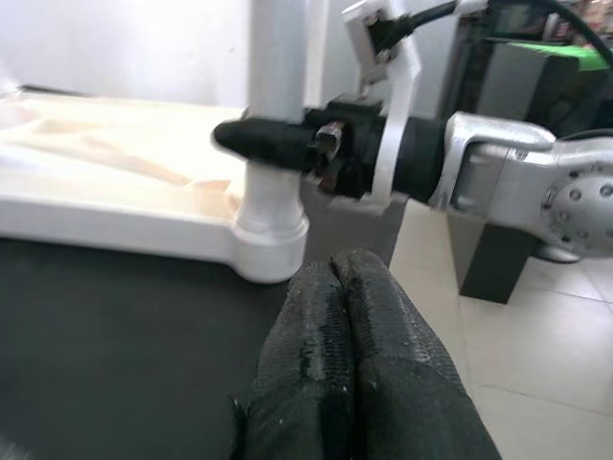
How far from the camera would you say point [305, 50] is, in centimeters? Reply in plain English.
The distance from the camera to point [305, 50] is 23.0 cm.
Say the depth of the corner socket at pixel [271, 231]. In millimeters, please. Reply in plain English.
The camera sees the corner socket at pixel [271, 231] at a depth of 294 mm.
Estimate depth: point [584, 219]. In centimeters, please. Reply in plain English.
In this image, the depth of point [584, 219] is roughly 20.6 cm.
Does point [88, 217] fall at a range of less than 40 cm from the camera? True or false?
true
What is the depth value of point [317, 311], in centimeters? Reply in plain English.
Along the camera's viewing axis, point [317, 311] is 6.8 cm out.
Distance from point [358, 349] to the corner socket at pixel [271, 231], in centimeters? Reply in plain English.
A straight line from the corner socket at pixel [271, 231] to point [358, 349] would be 23.4 cm long.
